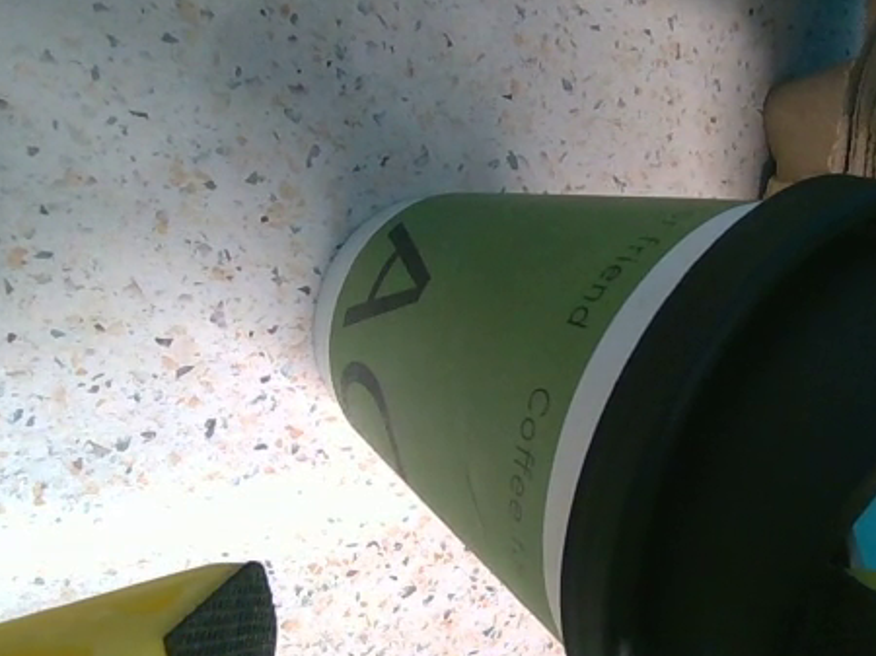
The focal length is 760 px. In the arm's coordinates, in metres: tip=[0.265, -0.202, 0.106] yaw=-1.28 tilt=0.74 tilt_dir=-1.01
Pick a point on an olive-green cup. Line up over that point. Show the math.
Olive-green cup: pixel (474, 388)
Going straight down, the gripper lands at: (539, 604)
Gap right in the image ~ 0.006 m (measured parallel to the ground, though from here the point appears left of the landing spot)
Gap up in the image ~ 0.021 m
Image right, in the arm's axes = (cos(yaw), sin(yaw)) = (cos(-1.28), sin(-1.28)) = (0.287, -0.958)
Image up, in the arm's axes = (-sin(yaw), cos(yaw)) = (0.958, 0.287)
Move = gap right * image right + gap up * image up = 0.006 * (0.287, -0.958) + 0.021 * (0.958, 0.287) = (0.022, 0.000) m
Goal = tip + move = (0.265, -0.202) + (0.022, 0.000) = (0.287, -0.202) m
Distance to move = sqrt(0.022**2 + 0.000**2) = 0.022 m
Already lined up (within 0.02 m)? 0.022 >= 0.02, so no
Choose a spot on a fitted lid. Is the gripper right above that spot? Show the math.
Fitted lid: pixel (764, 446)
Going straight down, the gripper lands at: (539, 604)
Gap right in the image ~ 0.013 m
Gap up in the image ~ 0.025 m
Image right, in the arm's axes = (cos(yaw), sin(yaw)) = (cos(-1.28), sin(-1.28)) = (0.287, -0.958)
Image up, in the arm's axes = (-sin(yaw), cos(yaw)) = (0.958, 0.287)
Move = gap right * image right + gap up * image up = 0.013 * (0.287, -0.958) + 0.025 * (0.958, 0.287) = (0.028, -0.005) m
Goal = tip + move = (0.265, -0.202) + (0.028, -0.005) = (0.293, -0.207) m
Distance to move = sqrt(0.028**2 + (-0.005)**2) = 0.028 m
Lined up (within 0.02 m)? 0.028 >= 0.02, so no
